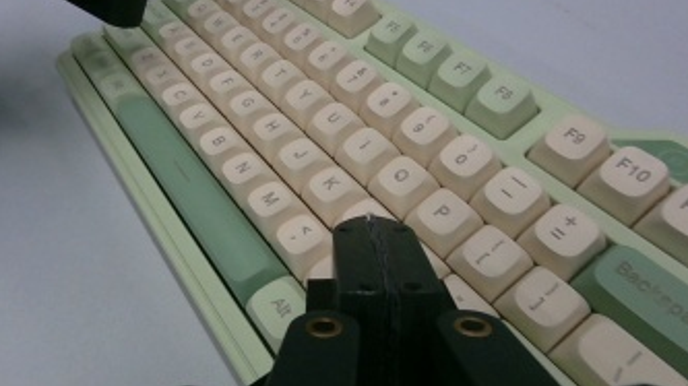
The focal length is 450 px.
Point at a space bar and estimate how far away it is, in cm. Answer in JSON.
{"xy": [244, 259], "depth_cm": 14.2}
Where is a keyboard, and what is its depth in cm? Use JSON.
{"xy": [290, 112], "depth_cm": 17.9}
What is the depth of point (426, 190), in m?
0.14
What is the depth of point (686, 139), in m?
0.14
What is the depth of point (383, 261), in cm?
8.6
